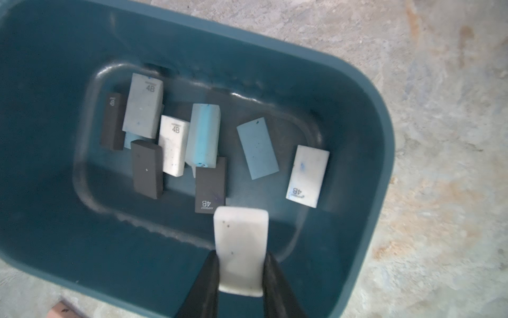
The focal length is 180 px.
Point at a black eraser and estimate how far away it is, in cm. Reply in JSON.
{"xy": [209, 184], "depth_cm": 14.5}
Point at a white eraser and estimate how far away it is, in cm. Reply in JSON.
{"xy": [240, 233], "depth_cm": 8.2}
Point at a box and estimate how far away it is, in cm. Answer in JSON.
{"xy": [352, 115], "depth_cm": 10.9}
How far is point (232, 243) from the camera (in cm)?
8.3
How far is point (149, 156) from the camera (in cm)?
14.4
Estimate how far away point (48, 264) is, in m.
0.116
